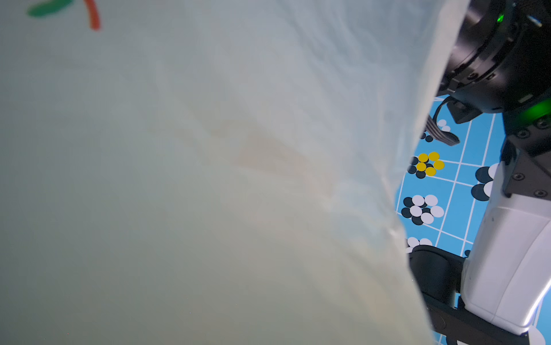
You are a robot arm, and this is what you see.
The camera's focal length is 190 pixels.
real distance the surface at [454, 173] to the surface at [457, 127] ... 13 cm.
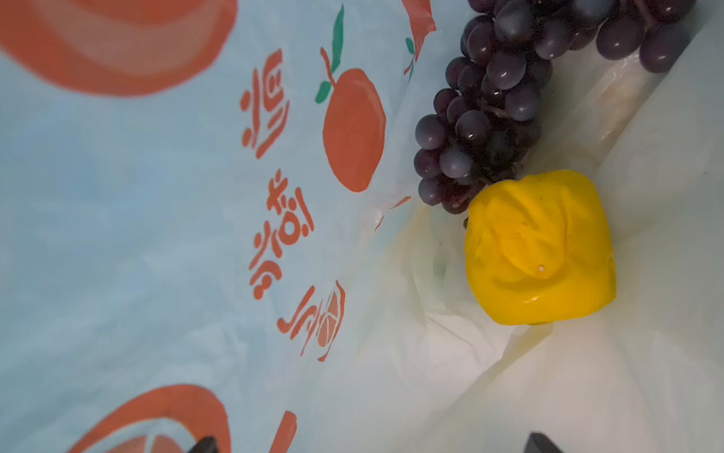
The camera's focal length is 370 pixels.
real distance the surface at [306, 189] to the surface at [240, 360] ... 8 cm.
